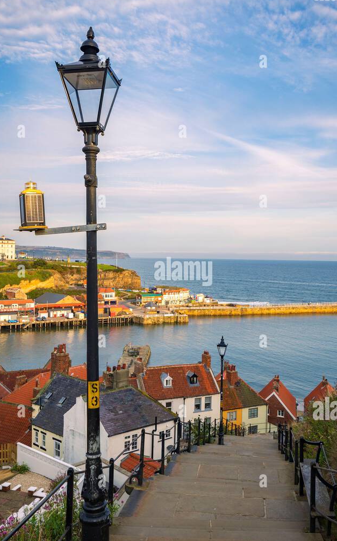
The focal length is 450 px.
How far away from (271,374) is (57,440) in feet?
132

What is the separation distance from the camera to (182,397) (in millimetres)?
33346

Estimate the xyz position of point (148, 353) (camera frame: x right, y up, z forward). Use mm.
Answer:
(-3162, -12912, 69494)

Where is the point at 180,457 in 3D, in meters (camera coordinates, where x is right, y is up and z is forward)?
(0.28, -4.46, 10.48)

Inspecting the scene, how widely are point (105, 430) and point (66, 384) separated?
642 centimetres

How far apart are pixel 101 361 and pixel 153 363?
31.2ft

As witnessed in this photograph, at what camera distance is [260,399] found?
38.4 m

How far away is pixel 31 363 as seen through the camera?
69.8 metres

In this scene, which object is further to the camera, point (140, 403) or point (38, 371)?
point (38, 371)

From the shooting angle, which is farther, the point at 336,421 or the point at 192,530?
the point at 336,421

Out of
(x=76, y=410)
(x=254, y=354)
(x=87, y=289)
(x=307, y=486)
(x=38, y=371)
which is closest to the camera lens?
(x=87, y=289)

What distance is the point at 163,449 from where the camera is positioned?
9.03m

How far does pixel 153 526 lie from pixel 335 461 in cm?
307

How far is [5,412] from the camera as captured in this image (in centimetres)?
2946

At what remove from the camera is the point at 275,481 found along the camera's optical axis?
8.52 meters

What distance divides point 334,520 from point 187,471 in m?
4.46

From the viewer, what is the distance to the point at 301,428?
39.4ft

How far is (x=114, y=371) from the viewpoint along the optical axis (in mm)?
27098

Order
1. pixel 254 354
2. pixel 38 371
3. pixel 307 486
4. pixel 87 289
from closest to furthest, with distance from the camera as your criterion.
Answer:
pixel 87 289 → pixel 307 486 → pixel 38 371 → pixel 254 354

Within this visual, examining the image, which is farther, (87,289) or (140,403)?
(140,403)

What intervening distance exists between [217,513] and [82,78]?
6241 mm

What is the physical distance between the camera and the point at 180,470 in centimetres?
924

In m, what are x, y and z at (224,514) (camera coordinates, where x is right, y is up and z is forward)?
(0.86, -3.77, 6.72)
